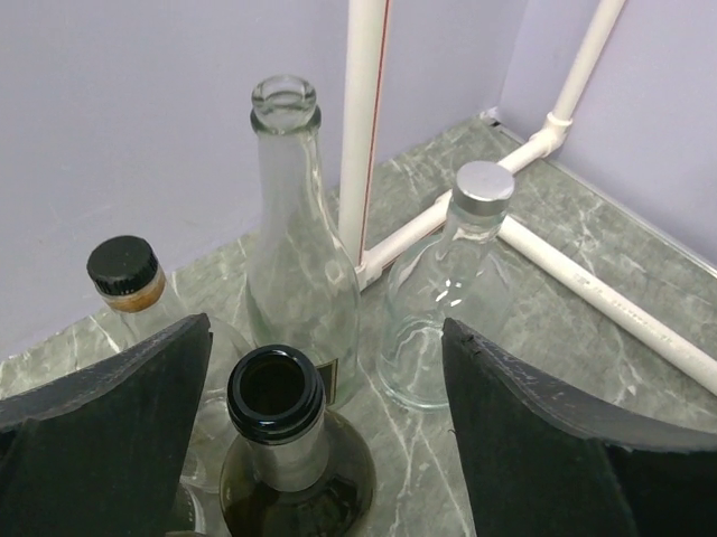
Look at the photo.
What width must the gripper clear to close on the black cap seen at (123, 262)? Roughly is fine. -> About 0.03 m.
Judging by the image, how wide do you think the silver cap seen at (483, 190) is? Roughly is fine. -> About 0.03 m.
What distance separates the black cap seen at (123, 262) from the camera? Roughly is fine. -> About 0.21 m.
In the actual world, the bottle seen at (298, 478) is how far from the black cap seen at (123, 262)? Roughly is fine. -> About 0.12 m.
